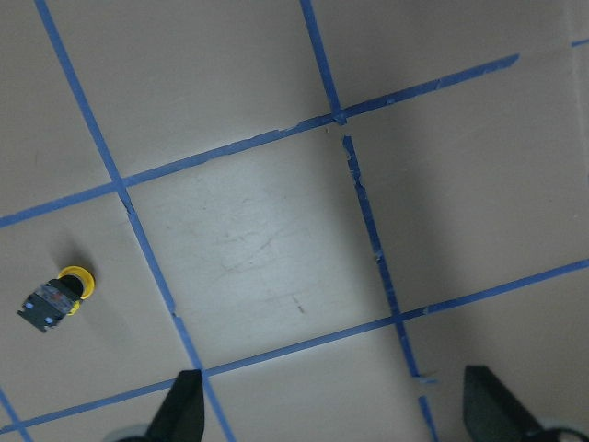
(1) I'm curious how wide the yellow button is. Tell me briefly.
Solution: Roughly 1.6 in.
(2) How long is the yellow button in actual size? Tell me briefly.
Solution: Probably 3.1 in.
